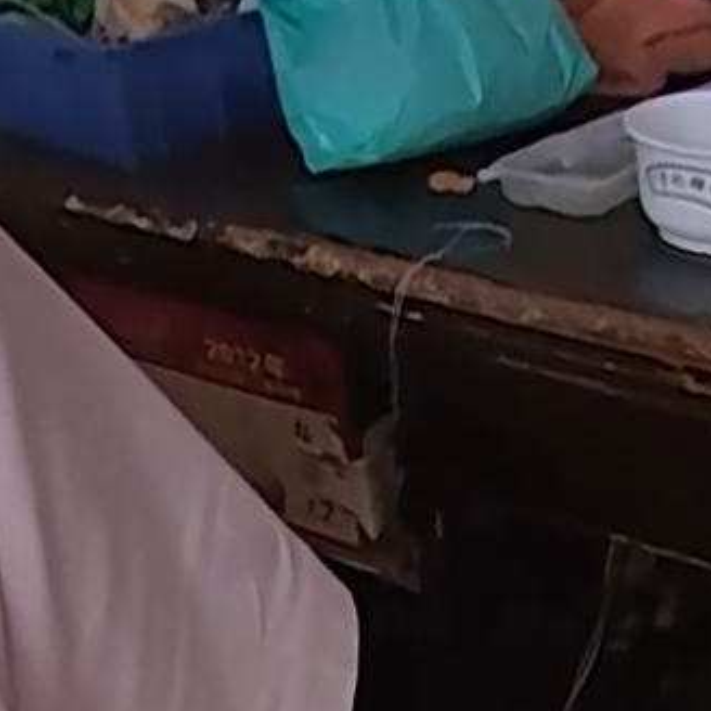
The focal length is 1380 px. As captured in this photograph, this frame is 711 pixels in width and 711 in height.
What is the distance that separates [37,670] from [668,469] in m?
0.54

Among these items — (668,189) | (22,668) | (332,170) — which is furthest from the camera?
(332,170)

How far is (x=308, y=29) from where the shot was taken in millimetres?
897

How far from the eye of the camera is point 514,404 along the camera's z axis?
74.2cm

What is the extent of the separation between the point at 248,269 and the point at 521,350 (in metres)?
0.19

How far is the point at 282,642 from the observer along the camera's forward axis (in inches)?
11.65

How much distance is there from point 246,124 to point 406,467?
239 mm

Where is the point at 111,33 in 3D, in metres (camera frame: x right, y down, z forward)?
(-0.161, -0.210, 0.938)

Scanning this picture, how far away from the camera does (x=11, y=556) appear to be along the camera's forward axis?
8.42 inches

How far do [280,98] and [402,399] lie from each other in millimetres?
217

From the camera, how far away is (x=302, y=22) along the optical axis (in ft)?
2.96

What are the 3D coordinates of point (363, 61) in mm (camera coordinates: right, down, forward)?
(5, -180, 874)

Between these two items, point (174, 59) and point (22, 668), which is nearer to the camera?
point (22, 668)

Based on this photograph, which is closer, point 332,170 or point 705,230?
point 705,230

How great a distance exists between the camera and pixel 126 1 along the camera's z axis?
3.128 ft

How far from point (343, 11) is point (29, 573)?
711mm

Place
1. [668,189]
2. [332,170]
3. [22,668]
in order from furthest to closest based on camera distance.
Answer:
[332,170]
[668,189]
[22,668]

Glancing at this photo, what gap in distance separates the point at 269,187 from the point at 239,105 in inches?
2.50

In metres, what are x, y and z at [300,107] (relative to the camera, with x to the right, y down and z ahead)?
(-0.034, -0.152, 0.873)

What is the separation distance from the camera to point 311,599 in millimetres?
306

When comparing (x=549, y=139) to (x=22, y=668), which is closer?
(x=22, y=668)

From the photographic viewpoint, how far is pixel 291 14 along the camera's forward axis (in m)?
0.91

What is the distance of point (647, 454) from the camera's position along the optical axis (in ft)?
2.33
